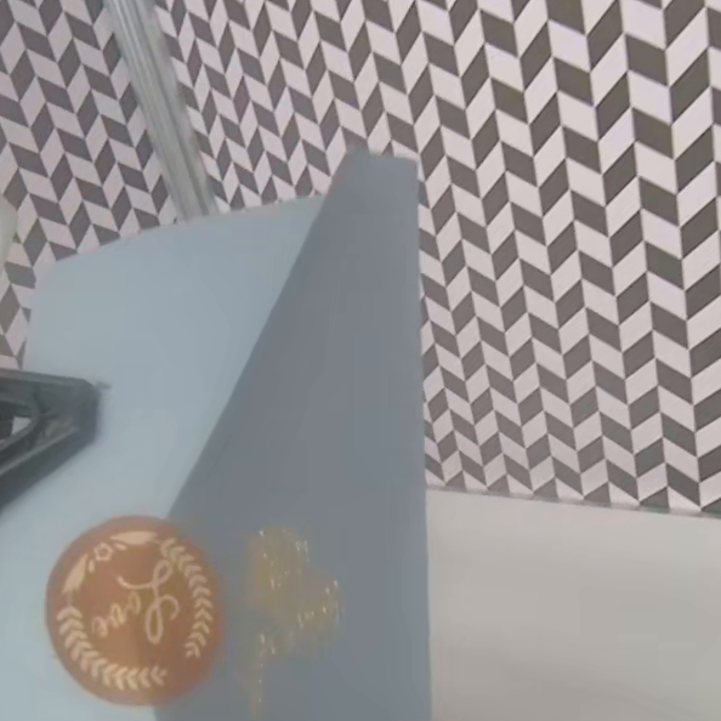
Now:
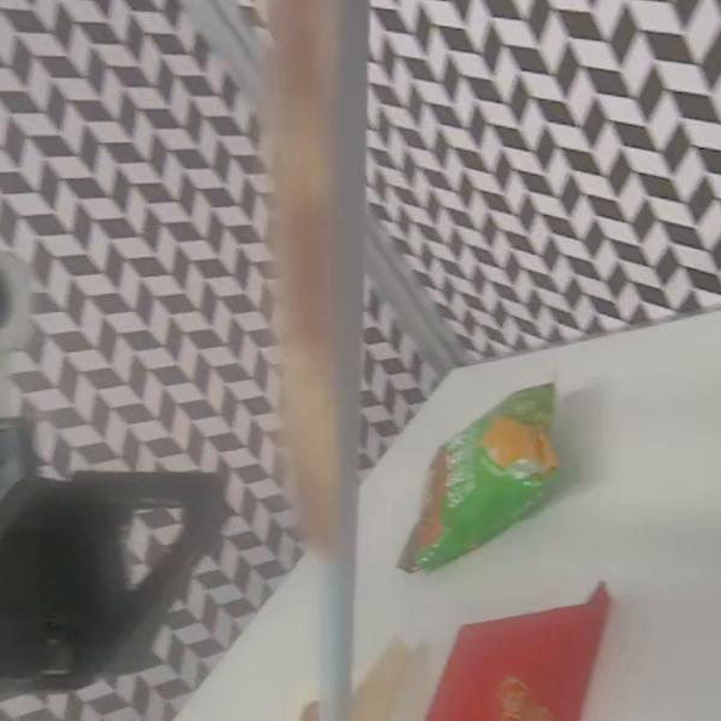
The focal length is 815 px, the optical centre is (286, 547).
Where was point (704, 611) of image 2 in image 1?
out of view
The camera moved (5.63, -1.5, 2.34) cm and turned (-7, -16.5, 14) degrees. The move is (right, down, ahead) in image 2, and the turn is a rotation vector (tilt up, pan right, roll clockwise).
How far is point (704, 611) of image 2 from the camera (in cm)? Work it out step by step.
Same point in image 1: out of view, so can't triangulate
Depth by eye ≈ 40.1 cm
